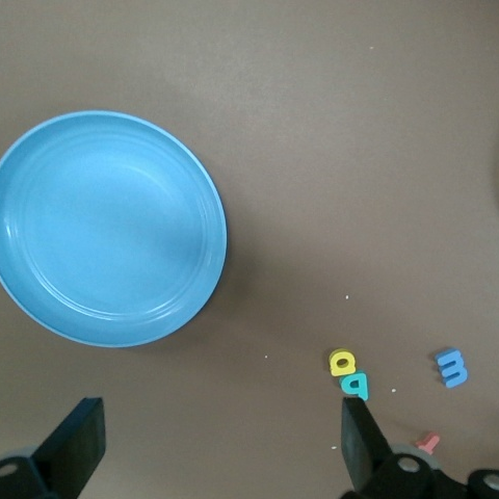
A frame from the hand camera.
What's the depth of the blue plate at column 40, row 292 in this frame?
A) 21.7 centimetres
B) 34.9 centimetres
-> B) 34.9 centimetres
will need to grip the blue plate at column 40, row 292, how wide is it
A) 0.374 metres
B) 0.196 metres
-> B) 0.196 metres
